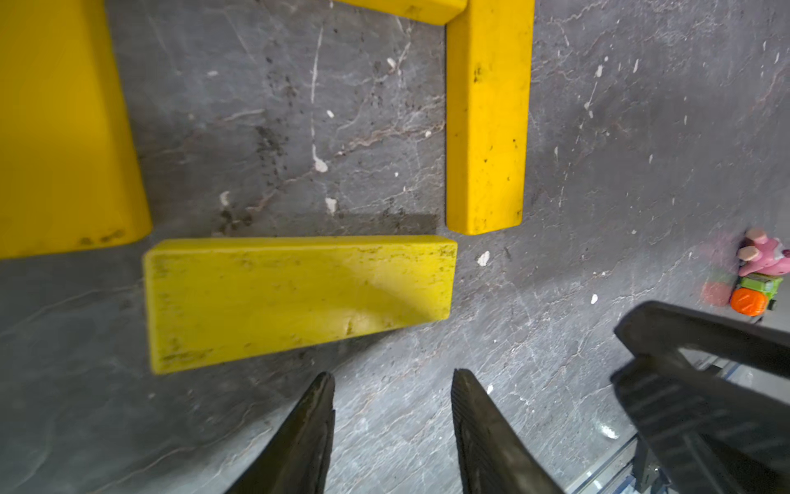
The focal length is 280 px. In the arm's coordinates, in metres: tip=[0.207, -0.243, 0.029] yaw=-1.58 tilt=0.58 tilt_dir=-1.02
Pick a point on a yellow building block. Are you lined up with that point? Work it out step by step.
Yellow building block: pixel (72, 194)
Spot straight below the gripper: (372, 364)
Gap right in the image: about -0.069 m
Gap up in the image: about 0.064 m
Image right, in the arm's axes = (cos(yaw), sin(yaw)) = (cos(-1.58), sin(-1.58)) = (-0.009, -1.000)
Image up, in the arm's axes = (-sin(yaw), cos(yaw)) = (1.000, -0.009)
Move = gap right * image right + gap up * image up = -0.069 * (-0.009, -1.000) + 0.064 * (1.000, -0.009) = (0.065, 0.068) m
Target = tip + move = (0.207, -0.243) + (0.065, 0.068) = (0.272, -0.175) m
Distance to move = sqrt(0.065^2 + 0.068^2) = 0.094 m
Lined up (within 0.02 m)? 0.094 >= 0.02, so no
